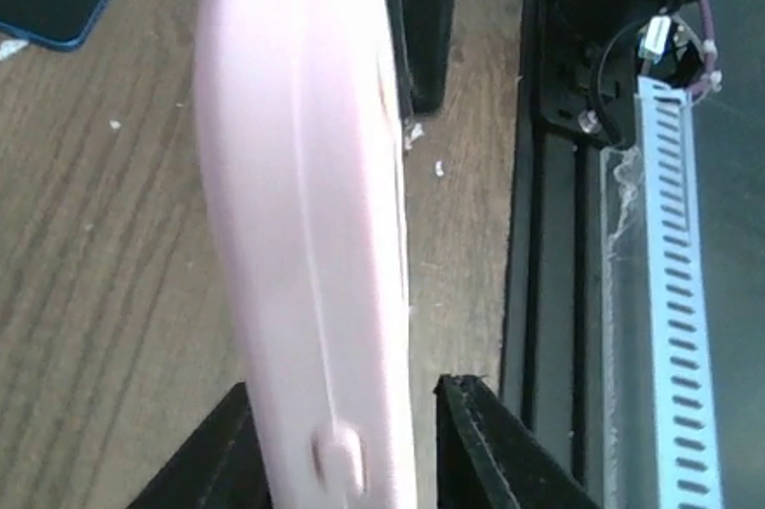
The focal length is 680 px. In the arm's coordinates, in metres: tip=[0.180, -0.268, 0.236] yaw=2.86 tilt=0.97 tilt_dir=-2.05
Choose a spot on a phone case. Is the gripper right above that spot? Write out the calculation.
Phone case: at (312, 216)
Spot straight below the gripper: (214, 506)
Gap right in the image ≈ -0.019 m, ignoring height (the point only appears right of the landing spot because of the viewpoint)
Gap up in the image ≈ 0.002 m
Image right, in the arm's axes = (cos(yaw), sin(yaw)) = (cos(2.86), sin(2.86)) = (-0.961, 0.278)
Image up, in the arm's axes = (-sin(yaw), cos(yaw)) = (-0.278, -0.961)
Move = gap right × image right + gap up × image up = -0.019 × (-0.961, 0.278) + 0.002 × (-0.278, -0.961) = (0.018, -0.007) m
Target = tip + move = (0.180, -0.268) + (0.018, -0.007) = (0.198, -0.275) m
Length of the move = √(0.018² + (-0.007)²) = 0.019 m
Lined up (within 0.02 m)? 0.019 < 0.02, so yes
